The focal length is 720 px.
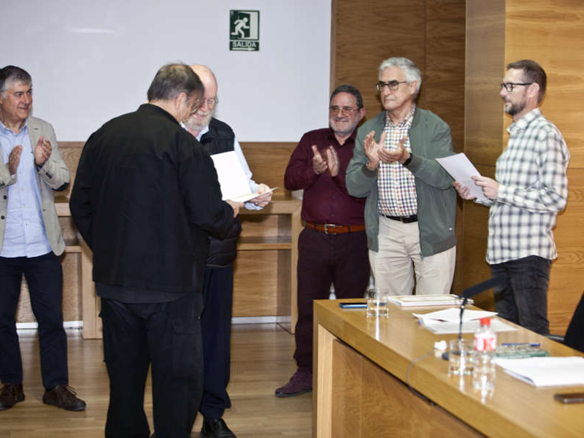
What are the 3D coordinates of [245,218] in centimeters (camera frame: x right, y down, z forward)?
(-40, 0, 612)

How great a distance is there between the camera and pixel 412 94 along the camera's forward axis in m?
3.97

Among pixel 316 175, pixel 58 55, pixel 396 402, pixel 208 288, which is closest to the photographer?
pixel 396 402

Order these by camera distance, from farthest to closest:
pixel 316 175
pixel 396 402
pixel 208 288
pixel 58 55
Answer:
pixel 58 55 > pixel 316 175 > pixel 208 288 > pixel 396 402

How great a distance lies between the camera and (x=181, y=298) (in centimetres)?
272

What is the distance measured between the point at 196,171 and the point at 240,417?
1803 mm

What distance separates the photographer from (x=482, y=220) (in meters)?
4.84

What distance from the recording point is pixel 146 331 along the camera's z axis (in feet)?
9.10

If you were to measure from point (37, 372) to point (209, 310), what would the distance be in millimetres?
1773

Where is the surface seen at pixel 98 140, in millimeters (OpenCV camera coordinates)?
(-734, -298, 2715)

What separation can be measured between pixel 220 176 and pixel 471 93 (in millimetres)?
2377

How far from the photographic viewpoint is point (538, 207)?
3.56 m

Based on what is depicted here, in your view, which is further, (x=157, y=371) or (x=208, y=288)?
(x=208, y=288)

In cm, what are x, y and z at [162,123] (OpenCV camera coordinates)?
(-48, -36, 265)

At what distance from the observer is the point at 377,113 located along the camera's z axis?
20.8 ft

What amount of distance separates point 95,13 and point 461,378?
15.9 feet

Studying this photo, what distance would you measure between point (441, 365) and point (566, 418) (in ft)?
1.69

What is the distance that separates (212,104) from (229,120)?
270 cm

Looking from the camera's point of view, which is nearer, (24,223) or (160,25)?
(24,223)

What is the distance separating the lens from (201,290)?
9.21 feet

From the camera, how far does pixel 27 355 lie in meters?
5.09

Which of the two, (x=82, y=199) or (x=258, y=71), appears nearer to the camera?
(x=82, y=199)

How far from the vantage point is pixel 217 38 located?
239 inches
